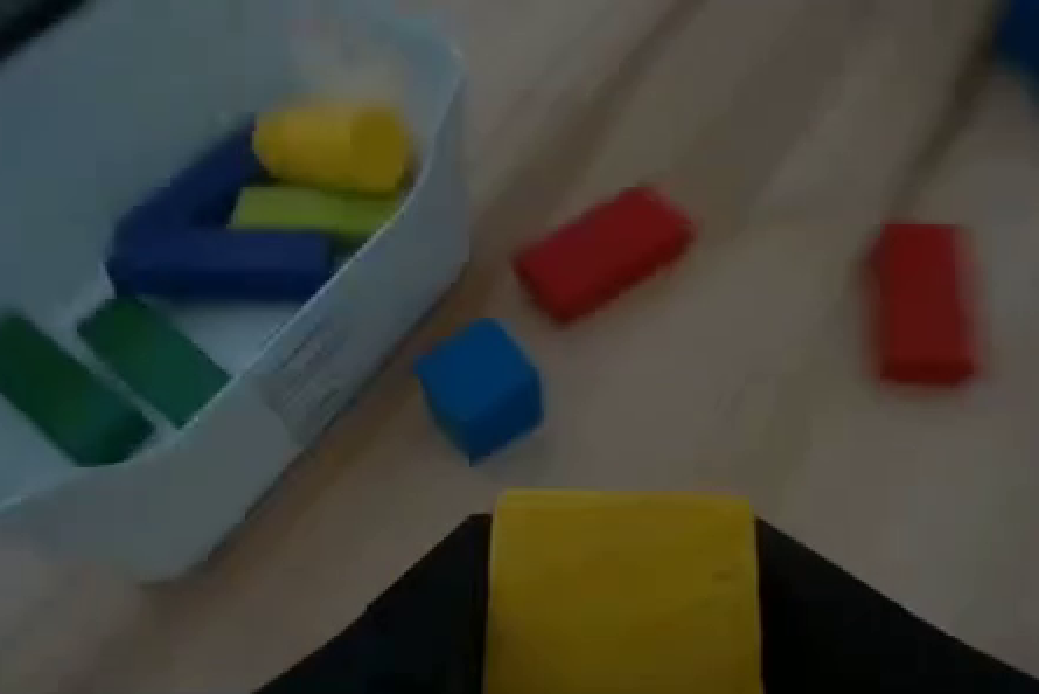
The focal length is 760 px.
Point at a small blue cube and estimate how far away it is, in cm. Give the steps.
Position in the image: (479, 375)
Edges: (451, 336), (512, 438)
Size in the image = sqrt((512 - 451)^2 + (438 - 336)^2) = 119 px
Real size ≈ 3.8 cm
Distance from the camera = focal length * real size / size in the image = 760 * 3.8 / 119 = 24.3 cm
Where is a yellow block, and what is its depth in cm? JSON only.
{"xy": [624, 618], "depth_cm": 8.2}
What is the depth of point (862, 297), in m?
0.272
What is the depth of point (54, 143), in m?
0.263
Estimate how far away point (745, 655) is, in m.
0.080
